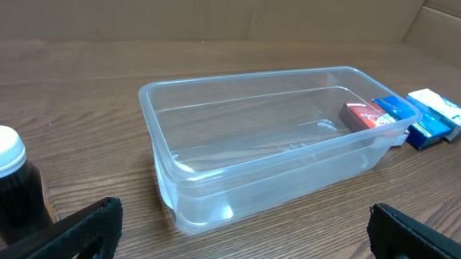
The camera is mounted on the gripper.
pointing line of jaws within 5 cm of the container near (255, 144)
(A) Yes
(B) No
Answer: (B)
Compute the lateral displacement of the white cap from the center of the fingertips.
(A) 14.4 cm left
(B) 14.4 cm right
Answer: (A)
if the hand moves 3.9 cm straight ahead, does it still fall short of the white cap
(A) No
(B) Yes
Answer: (B)
